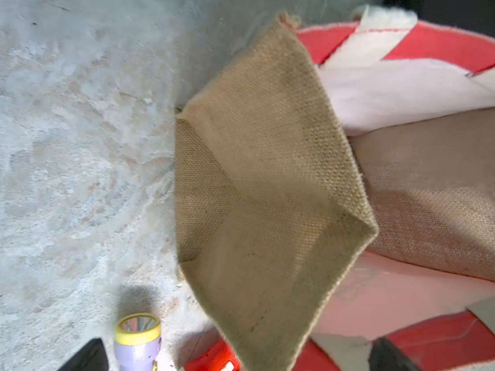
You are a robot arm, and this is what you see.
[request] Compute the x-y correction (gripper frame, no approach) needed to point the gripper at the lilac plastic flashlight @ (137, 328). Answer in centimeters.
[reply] Left 9.8 cm, then down 16.8 cm.
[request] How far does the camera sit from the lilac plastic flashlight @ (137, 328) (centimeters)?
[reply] 29.5 cm.
